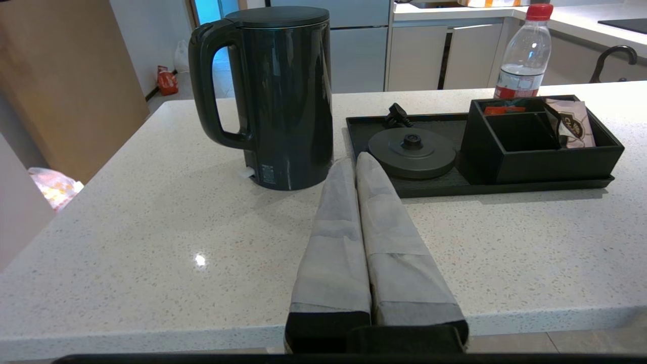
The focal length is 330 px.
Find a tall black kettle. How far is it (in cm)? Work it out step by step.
Position in the image: (275, 96)
Endpoints: (195, 101), (331, 97)
Size in the image = √((331 − 195)² + (101 − 97)²) = 136 px
Physical size ≈ 17.3 cm
Depth = focal length × physical size / size in the image = 330 × 17.3 / 136 = 42.0 cm
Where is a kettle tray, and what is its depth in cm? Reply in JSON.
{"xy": [444, 187], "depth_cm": 45.7}
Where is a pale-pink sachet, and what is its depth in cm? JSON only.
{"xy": [573, 127], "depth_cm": 47.5}
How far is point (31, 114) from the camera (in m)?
1.58
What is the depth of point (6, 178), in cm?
136.5
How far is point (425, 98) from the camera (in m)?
0.76
